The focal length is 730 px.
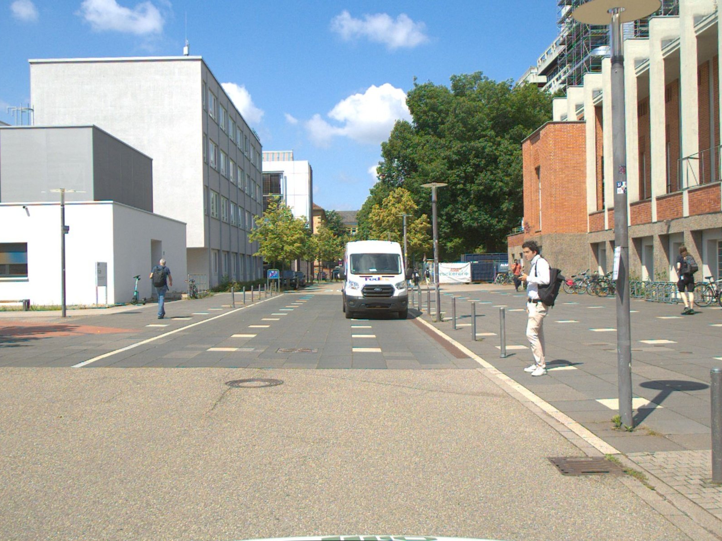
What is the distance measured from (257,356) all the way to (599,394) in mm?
6131

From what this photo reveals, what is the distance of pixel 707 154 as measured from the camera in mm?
32393

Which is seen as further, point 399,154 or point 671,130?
point 399,154

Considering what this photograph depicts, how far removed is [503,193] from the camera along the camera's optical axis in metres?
69.4

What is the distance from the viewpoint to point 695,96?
33.4m

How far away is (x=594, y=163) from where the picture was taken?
40.6m

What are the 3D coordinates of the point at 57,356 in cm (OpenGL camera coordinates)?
(-531, -144, -1265)

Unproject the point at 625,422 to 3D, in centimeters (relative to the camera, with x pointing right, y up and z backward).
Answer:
(249, -137, -695)

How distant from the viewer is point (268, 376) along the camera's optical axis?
1035 cm

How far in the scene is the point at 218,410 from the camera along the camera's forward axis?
7.93m

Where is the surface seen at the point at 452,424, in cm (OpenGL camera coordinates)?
(90, -144, -718)

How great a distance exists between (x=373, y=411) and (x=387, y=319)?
48.4ft

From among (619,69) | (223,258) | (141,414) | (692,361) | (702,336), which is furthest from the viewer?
(223,258)

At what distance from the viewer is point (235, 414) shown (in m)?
7.60

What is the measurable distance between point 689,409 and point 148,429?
5.47 metres

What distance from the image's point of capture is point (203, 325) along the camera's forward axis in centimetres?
1999

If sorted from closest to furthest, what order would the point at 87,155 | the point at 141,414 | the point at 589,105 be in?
the point at 141,414 < the point at 87,155 < the point at 589,105

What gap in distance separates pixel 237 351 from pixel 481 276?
5560 centimetres

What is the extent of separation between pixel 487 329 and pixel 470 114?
2154 inches

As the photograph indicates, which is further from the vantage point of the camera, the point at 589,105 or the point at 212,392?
the point at 589,105

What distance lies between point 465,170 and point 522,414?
6367cm

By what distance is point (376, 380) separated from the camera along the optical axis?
33.1 ft

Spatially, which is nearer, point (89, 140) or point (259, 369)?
point (259, 369)
